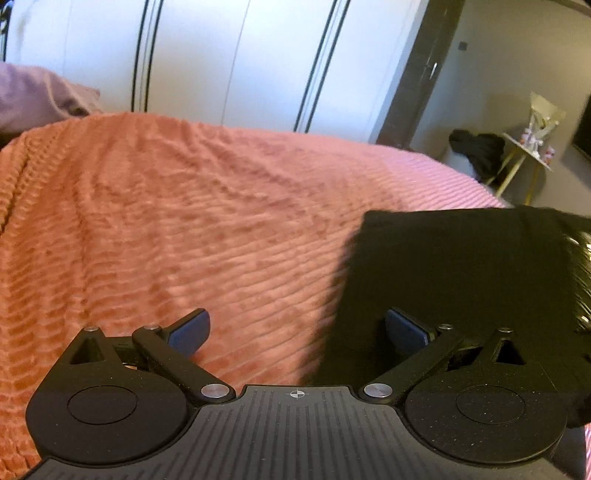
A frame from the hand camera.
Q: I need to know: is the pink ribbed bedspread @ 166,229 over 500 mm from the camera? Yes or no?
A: No.
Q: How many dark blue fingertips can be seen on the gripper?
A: There are two dark blue fingertips.
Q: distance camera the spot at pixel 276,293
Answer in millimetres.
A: About 276 mm.
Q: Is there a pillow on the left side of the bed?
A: Yes, a purplish one.
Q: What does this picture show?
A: A bedroom seen from a low angle, with a dark cloth lying on a bed with a ribbed orange-pink cover, pale wardrobe doors behind it, and a black gripper in front.
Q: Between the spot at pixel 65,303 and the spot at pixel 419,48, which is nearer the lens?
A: The spot at pixel 65,303.
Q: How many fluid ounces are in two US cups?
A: Two US cups are 16 US fluid ounces.
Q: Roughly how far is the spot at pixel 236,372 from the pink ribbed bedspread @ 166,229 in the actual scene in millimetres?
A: About 180 mm.
